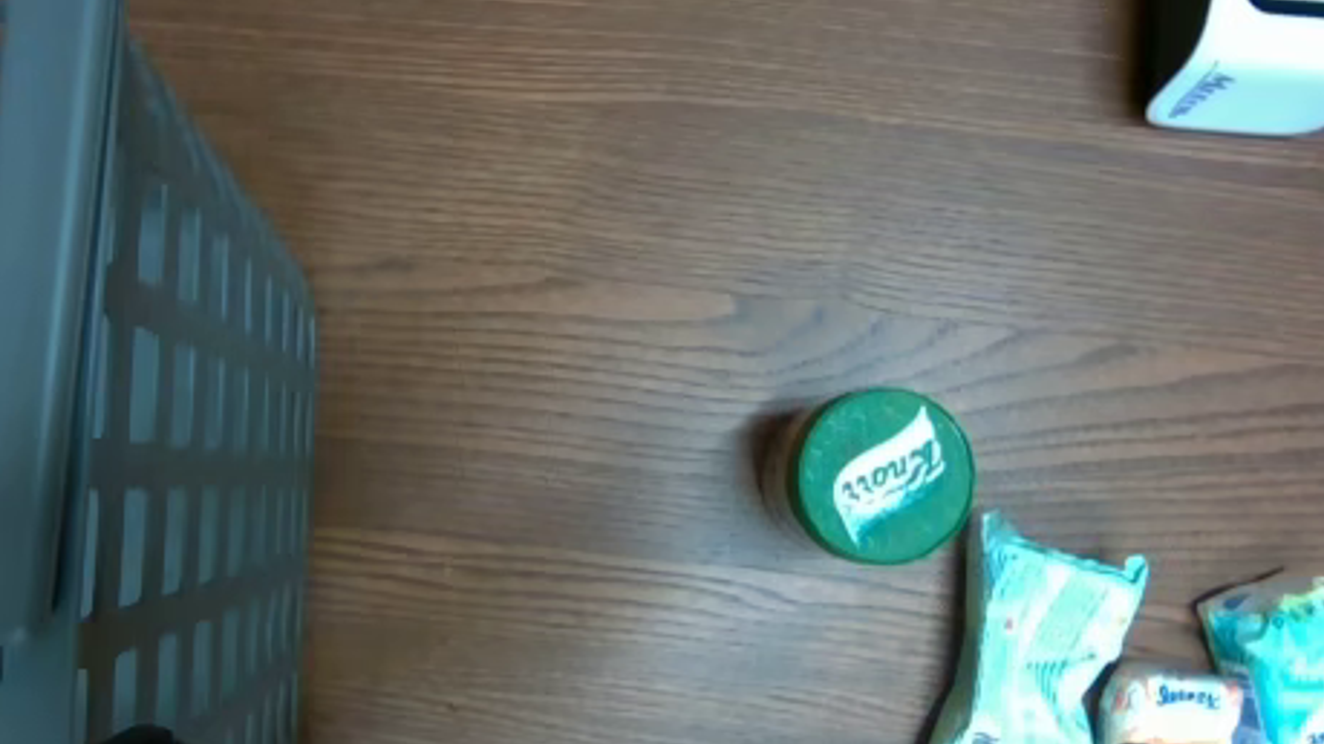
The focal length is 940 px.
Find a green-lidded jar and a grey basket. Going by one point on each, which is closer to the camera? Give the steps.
Green-lidded jar: pixel (872, 474), depth ~ 33.5 cm
Grey basket: pixel (18, 330), depth ~ 14.9 cm
Compare the depths: 14.9 < 33.5
Answer: grey basket
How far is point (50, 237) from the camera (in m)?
0.149
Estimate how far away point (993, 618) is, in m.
0.393
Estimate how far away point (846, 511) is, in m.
0.335
